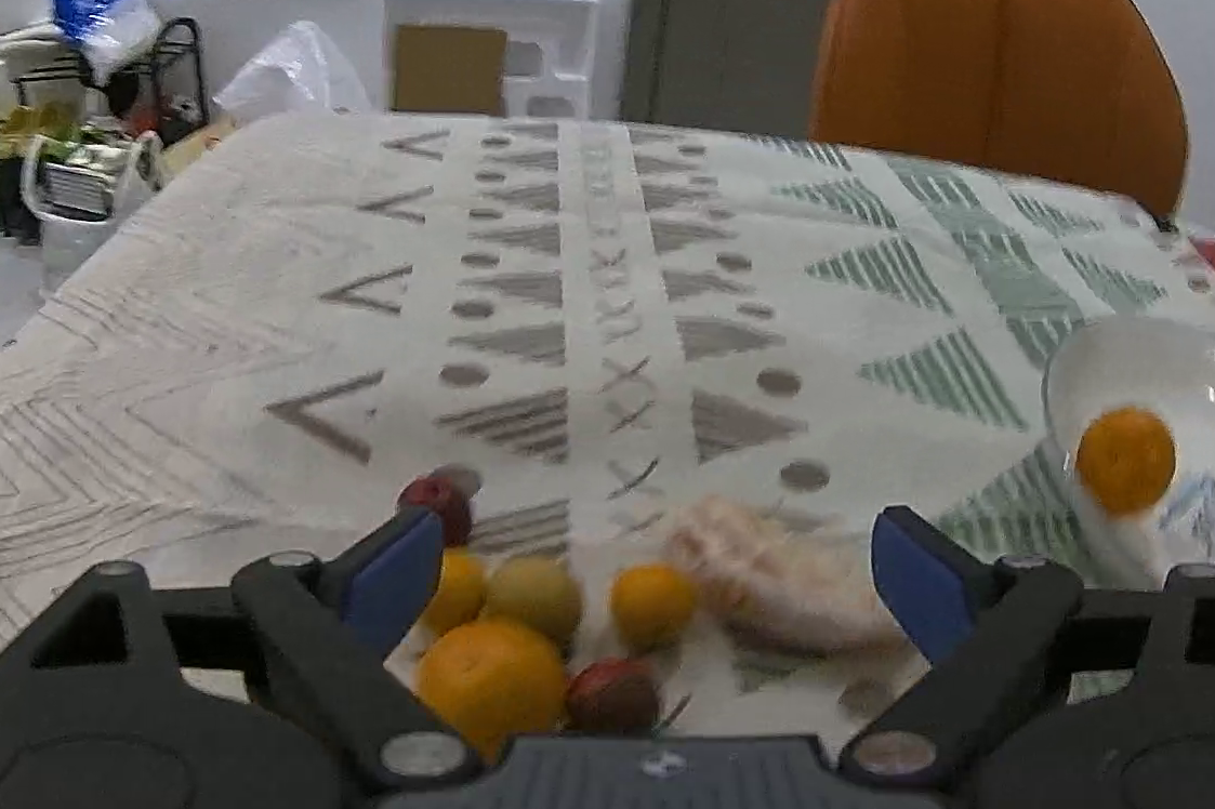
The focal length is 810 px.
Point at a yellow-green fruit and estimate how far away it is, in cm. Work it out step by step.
Pixel: (539, 596)
Opposite edges: (492, 570), (580, 619)
Size in the image = √((580 − 492)² + (619 − 570)²) = 101 px
Real size ≈ 2.9 cm
Distance from the camera = focal length × real size ÷ size in the image = 810 × 2.9 ÷ 101 = 23.3 cm
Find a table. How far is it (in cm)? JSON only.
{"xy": [235, 297], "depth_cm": 33.7}
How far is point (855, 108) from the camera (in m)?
0.70
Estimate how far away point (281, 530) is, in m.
0.24
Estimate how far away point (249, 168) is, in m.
0.44
